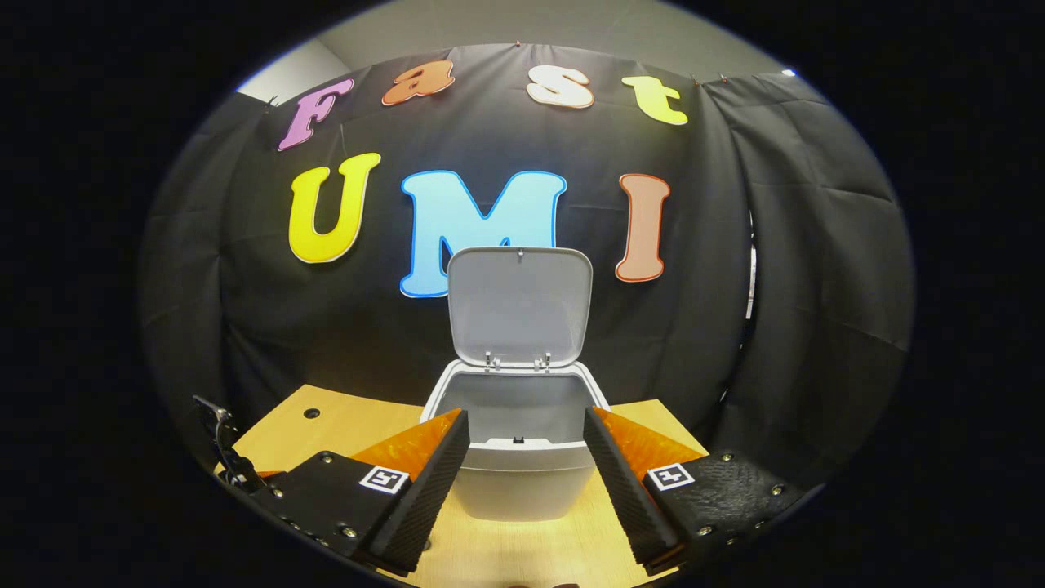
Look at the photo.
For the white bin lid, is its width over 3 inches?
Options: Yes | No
Yes
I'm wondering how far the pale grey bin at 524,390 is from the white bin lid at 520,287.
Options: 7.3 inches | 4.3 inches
7.3 inches
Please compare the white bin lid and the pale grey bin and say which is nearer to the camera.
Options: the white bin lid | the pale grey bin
the white bin lid
